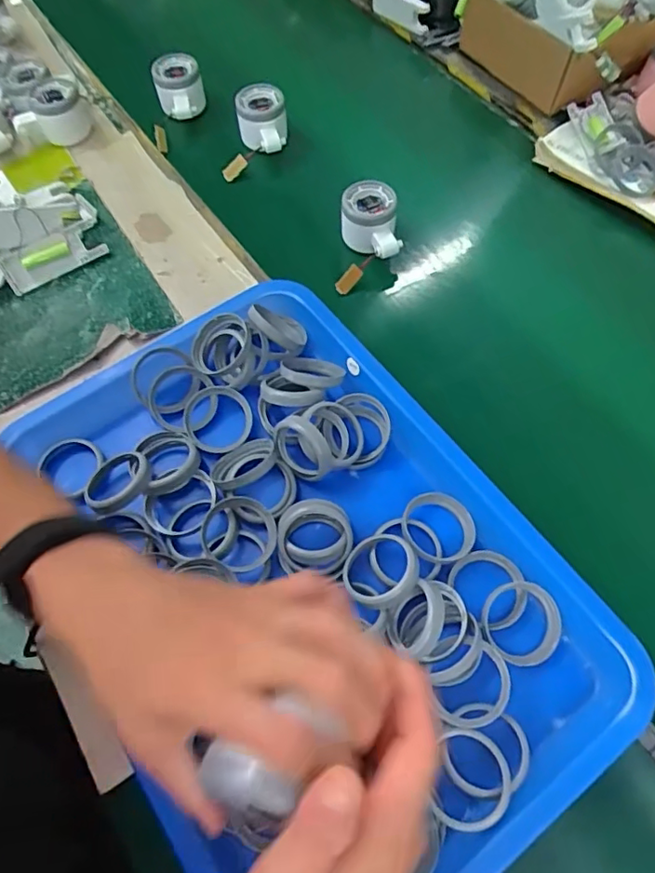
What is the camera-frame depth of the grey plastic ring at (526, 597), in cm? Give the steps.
Edge pixels: (523, 578), (523, 667)
True span across the line of sight ≈ 6.6 cm
Span in the image = 667 - 578 = 89 px
Focal length ≈ 570 px
Depth = focal length · true span / span in the image = 570 · 6.6 / 89 = 42.3 cm
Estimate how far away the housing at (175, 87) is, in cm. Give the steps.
Edge pixels: (170, 53), (187, 121)
True span across the line of sight ≈ 8.8 cm
Span in the image = √((187 - 170)² + (121 - 53)²) = 70 px
Depth = focal length · true span / span in the image = 570 · 8.8 / 70 = 71.7 cm
